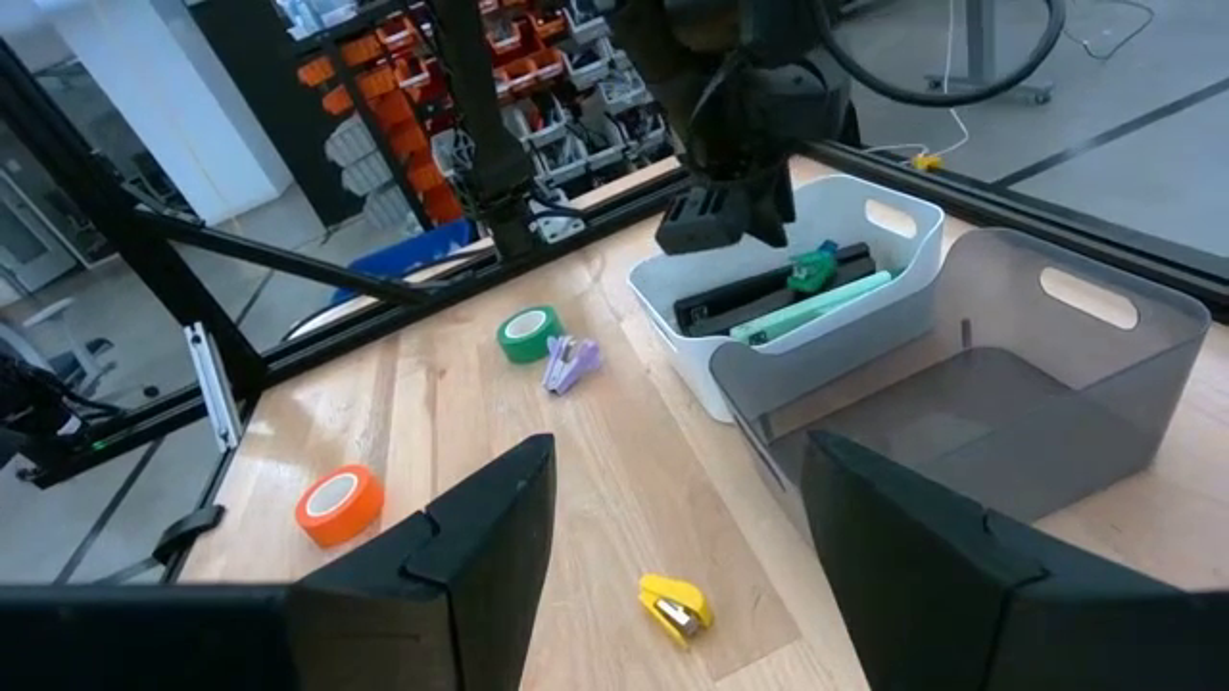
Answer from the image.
Q: The little yellow stapler — real length?
A: 0.036 m
Q: So which is further, the little yellow stapler or the green tape at 530,325?
A: the green tape
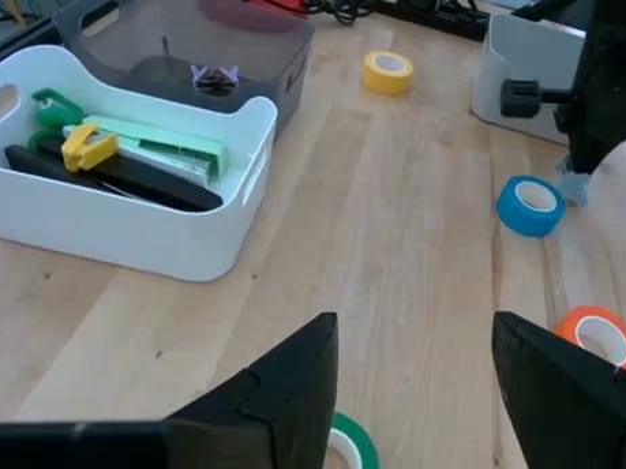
Q: So which is further, the white bin at 47,213 or the yellow tape at 389,70?
A: the yellow tape
